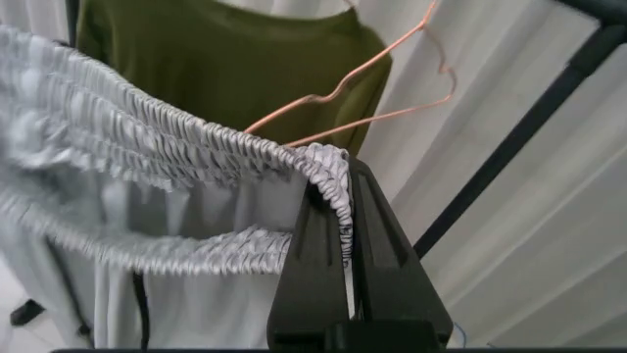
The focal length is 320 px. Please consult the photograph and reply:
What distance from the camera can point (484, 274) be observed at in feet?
3.731

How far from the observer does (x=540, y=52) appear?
802 mm

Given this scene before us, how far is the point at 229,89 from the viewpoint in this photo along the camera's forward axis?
43.3 cm

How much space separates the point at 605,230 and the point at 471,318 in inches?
22.74

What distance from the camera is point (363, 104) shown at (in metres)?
0.516

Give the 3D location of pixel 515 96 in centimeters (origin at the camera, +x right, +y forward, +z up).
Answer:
(57.7, 87.7, 23.0)

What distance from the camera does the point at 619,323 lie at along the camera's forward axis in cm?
105.5

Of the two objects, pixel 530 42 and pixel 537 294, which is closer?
pixel 530 42

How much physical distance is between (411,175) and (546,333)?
2.720 feet

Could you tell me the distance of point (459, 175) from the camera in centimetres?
103.8

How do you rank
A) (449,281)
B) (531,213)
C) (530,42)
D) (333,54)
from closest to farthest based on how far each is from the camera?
(333,54), (530,42), (531,213), (449,281)

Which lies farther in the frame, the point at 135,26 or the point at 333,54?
the point at 333,54

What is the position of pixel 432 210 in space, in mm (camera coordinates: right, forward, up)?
(435, 1126, -114)

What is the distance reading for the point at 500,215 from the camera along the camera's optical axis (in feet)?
3.459

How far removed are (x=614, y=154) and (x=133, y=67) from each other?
1123mm

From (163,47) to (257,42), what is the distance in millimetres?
113

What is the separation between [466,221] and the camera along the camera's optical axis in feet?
3.598

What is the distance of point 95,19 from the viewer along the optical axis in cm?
33.0

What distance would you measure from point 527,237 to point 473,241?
0.171 m

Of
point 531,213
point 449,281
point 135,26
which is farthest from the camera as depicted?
point 449,281

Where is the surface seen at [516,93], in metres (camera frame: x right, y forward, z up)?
(0.576, 0.872, 0.237)

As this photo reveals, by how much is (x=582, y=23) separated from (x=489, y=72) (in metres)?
0.210
